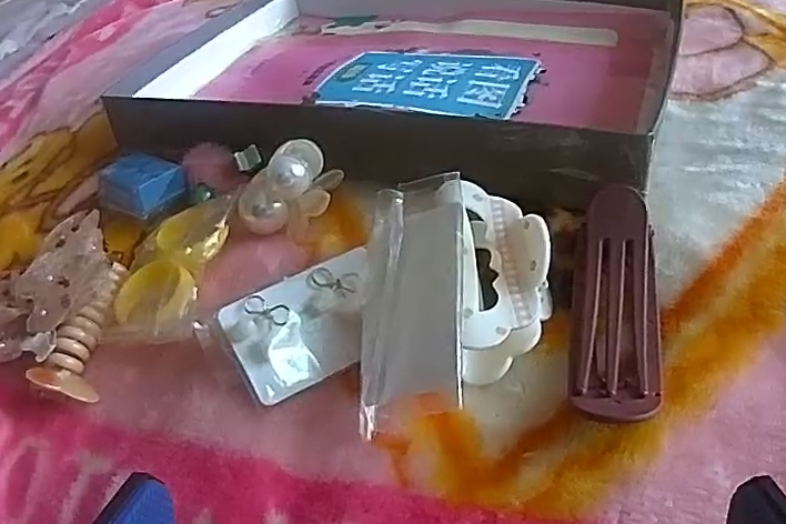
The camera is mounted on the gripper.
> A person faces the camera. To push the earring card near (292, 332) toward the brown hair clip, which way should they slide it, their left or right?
left
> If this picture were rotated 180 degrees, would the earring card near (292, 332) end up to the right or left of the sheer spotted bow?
left
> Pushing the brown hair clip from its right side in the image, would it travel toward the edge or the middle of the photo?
the middle
